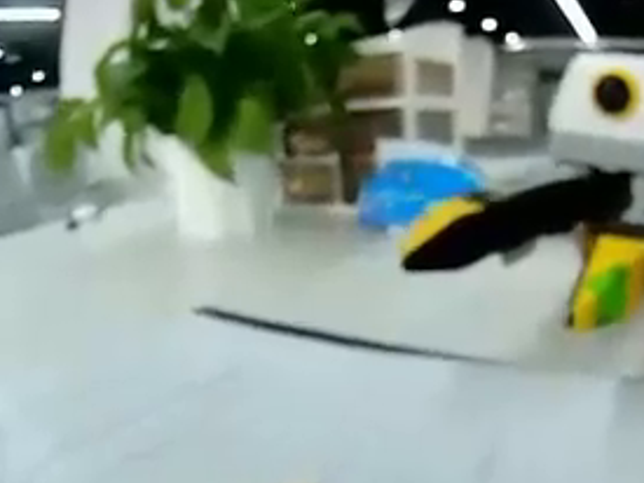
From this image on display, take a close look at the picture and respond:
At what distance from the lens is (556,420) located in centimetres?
16.5

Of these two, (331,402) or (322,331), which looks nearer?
(331,402)

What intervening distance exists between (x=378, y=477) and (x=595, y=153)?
0.203 m

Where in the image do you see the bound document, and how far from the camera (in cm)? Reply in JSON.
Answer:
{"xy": [317, 463], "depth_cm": 16.8}

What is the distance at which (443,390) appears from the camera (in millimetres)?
204

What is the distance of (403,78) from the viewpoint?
59.5 centimetres

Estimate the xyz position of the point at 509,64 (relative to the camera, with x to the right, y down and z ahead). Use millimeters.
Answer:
(1872, -1905, 4777)

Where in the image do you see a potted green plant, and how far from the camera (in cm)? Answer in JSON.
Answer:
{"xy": [209, 64], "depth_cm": 47.5}

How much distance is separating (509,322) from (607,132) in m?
0.122

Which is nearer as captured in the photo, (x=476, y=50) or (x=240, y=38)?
(x=240, y=38)

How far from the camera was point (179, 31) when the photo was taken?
20.17 inches

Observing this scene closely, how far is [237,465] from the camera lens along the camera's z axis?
0.173 meters

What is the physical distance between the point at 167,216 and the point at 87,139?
0.257 m

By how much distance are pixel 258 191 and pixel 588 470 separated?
0.523 metres

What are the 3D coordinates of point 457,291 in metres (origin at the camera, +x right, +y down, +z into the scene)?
(0.091, 0.034, 0.326)

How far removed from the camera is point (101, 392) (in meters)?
0.241

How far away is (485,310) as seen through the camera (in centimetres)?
28.6

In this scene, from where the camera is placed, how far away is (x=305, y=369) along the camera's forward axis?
0.244 metres
